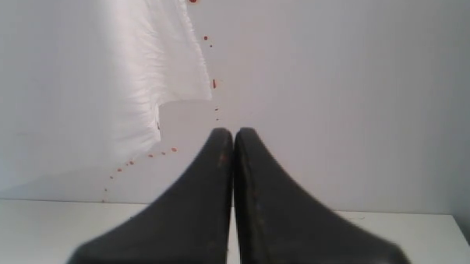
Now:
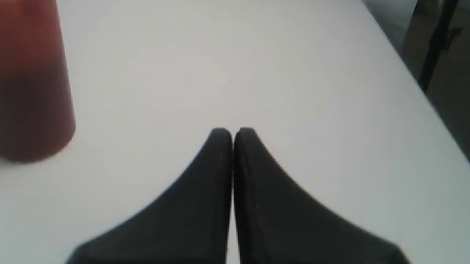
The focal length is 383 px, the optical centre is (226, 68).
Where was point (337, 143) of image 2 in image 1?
out of view
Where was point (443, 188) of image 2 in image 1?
out of view
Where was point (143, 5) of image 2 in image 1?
hidden
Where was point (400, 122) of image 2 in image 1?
out of view
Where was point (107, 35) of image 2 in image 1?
out of view
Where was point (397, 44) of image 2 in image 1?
out of view
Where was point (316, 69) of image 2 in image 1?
out of view
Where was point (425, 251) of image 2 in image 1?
out of view
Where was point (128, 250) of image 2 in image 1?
on the gripper
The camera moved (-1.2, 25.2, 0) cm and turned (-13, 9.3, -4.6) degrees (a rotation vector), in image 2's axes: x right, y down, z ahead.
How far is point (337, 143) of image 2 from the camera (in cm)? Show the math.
Same point in image 1: out of view, so can't triangulate
Depth by eye ≈ 40.9 cm
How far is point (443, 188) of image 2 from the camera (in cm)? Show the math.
Same point in image 1: out of view, so can't triangulate
Depth by eye ≈ 37.1 cm
